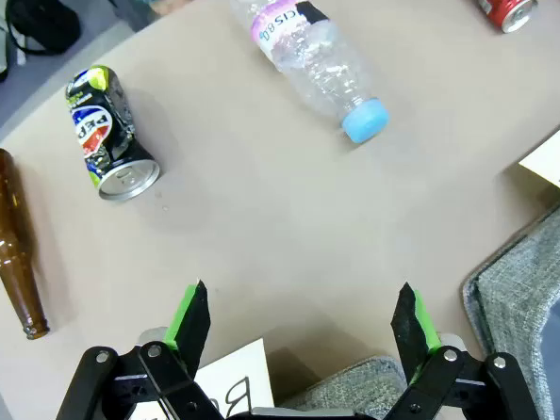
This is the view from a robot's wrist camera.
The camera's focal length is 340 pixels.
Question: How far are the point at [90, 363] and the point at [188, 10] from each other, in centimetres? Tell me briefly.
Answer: The distance from the point at [90, 363] to the point at [188, 10] is 32.3 centimetres.

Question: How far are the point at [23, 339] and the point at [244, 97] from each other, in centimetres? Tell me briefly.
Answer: The distance from the point at [23, 339] to the point at [244, 97] is 33.4 centimetres.

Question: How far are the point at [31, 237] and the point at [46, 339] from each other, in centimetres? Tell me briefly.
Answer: The distance from the point at [31, 237] to the point at [46, 339] is 10.4 centimetres.

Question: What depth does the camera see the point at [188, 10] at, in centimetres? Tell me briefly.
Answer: From the viewpoint of this photo, the point at [188, 10] is 29.2 centimetres away.

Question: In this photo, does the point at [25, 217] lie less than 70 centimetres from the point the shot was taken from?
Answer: yep

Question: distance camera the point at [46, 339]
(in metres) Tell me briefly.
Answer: The point at [46, 339] lies at roughly 0.267 metres from the camera.

